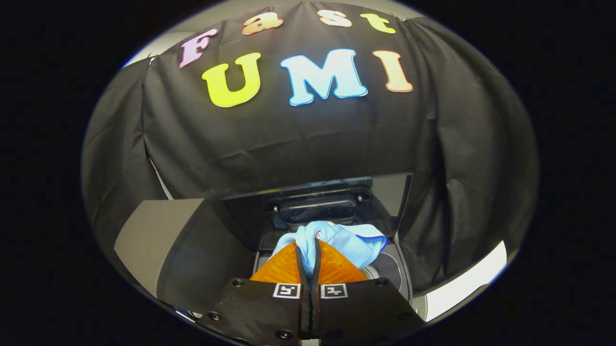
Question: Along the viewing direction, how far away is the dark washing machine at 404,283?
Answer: That's 231 millimetres.

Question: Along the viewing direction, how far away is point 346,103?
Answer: That's 628 millimetres.

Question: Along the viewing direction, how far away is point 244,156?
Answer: That's 740 millimetres.

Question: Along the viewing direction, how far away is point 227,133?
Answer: That's 668 millimetres.

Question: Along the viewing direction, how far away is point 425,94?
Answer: That's 547 millimetres.

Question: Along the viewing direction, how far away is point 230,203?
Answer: That's 288 millimetres.

